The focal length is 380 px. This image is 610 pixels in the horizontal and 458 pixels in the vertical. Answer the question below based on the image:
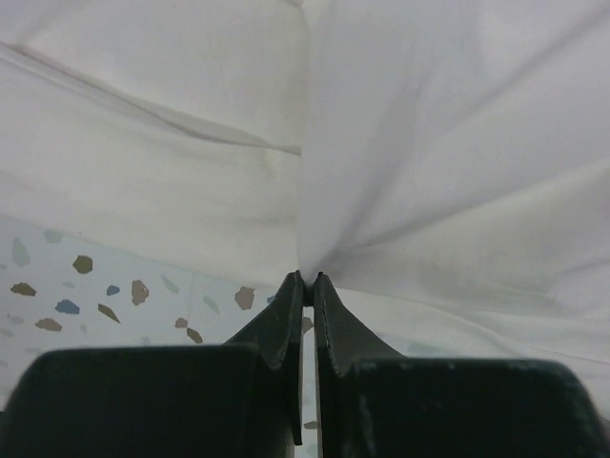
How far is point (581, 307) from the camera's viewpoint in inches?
8.00

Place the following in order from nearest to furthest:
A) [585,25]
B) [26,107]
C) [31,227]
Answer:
1. [585,25]
2. [26,107]
3. [31,227]

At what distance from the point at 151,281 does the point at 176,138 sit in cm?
9.6

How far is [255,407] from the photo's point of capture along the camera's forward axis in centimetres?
3.9

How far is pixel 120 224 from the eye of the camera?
217mm

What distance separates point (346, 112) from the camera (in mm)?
176

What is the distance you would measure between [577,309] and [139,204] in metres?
0.25

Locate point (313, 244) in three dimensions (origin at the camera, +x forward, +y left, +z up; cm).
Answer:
(19.6, 0.0, -0.5)

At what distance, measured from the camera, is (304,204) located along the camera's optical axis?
194 mm

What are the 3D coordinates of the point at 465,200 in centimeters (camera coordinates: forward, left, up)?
(18.8, -7.7, 1.7)

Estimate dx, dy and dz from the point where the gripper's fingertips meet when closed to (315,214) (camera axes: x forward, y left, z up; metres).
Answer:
(0.044, -0.003, 0.029)

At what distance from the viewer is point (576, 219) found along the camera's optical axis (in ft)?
0.61

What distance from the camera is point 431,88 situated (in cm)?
16.9

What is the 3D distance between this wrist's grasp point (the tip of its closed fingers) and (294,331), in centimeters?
6.3

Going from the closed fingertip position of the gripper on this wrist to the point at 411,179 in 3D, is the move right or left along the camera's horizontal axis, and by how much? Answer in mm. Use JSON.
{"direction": "right", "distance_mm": 50}

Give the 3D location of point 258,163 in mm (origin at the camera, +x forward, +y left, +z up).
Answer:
(192, 27, 36)

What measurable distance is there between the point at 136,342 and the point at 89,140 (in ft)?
0.46

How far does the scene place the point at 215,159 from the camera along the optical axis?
0.638ft

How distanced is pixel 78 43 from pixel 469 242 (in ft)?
0.72

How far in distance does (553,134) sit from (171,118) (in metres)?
0.18

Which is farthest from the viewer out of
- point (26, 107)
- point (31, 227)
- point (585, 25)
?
point (31, 227)

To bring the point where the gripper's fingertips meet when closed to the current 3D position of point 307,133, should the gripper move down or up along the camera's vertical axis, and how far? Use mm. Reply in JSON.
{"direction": "up", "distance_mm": 67}

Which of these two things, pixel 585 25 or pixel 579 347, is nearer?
pixel 585 25

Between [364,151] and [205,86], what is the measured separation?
84 millimetres

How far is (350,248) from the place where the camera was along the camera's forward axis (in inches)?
7.82

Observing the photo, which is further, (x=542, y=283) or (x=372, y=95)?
(x=542, y=283)

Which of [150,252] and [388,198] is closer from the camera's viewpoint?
[388,198]
